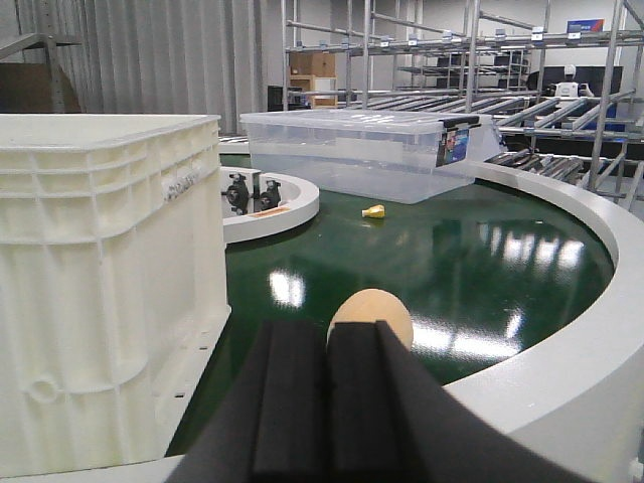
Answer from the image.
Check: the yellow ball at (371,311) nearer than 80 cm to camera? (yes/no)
Yes.
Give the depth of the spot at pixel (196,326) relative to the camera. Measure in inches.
19.5 in.
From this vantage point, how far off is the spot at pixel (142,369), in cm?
31.3 cm.
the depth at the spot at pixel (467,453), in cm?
7.1 cm.
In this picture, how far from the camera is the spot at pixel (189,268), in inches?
18.3 in.
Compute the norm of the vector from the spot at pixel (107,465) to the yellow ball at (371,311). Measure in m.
0.229 m.
